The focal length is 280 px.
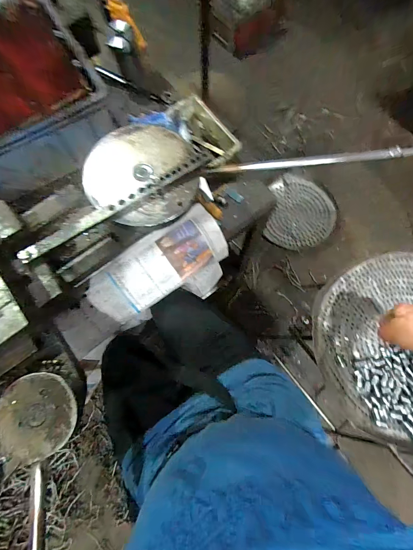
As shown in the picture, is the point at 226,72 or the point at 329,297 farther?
the point at 226,72

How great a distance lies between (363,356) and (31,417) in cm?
58.9

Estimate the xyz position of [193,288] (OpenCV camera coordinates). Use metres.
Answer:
(-0.035, 0.035, 0.754)

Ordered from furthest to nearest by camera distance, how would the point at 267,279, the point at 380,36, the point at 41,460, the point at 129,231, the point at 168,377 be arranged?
the point at 380,36 > the point at 267,279 > the point at 168,377 > the point at 129,231 > the point at 41,460

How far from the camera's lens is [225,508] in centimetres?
23.1

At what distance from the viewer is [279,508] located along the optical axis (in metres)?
0.210

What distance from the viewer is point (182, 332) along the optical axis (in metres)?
0.600

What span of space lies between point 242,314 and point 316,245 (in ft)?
1.601

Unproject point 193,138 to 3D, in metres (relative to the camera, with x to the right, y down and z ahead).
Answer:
(-0.028, -0.298, 0.614)

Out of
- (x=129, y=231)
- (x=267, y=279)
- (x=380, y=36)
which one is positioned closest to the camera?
(x=129, y=231)

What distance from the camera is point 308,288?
4.312 feet

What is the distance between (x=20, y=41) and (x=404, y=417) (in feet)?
3.022

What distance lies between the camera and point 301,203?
1.378 m

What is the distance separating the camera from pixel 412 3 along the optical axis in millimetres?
1398

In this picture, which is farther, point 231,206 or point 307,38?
point 307,38

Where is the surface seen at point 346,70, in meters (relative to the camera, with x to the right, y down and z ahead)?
(0.810, -1.188, 1.631)

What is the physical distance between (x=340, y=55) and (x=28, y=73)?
5.978ft

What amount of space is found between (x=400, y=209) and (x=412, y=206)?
0.055 m

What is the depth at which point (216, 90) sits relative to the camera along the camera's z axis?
1701mm

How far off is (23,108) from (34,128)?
0.118ft

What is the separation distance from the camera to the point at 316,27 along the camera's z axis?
158.4cm

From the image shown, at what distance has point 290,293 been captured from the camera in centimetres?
130.8
